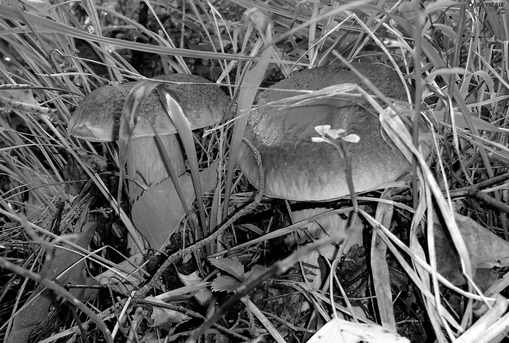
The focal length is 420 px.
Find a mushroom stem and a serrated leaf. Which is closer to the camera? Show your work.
Mushroom stem: pixel (152, 162), depth ≈ 31.4 cm
Serrated leaf: pixel (168, 205), depth ≈ 25.9 cm
Compare the depths: 25.9 < 31.4
Answer: serrated leaf
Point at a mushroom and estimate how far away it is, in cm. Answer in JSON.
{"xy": [322, 159], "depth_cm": 21.8}
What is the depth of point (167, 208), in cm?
25.9
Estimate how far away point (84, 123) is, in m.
0.268
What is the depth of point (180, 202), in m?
0.260
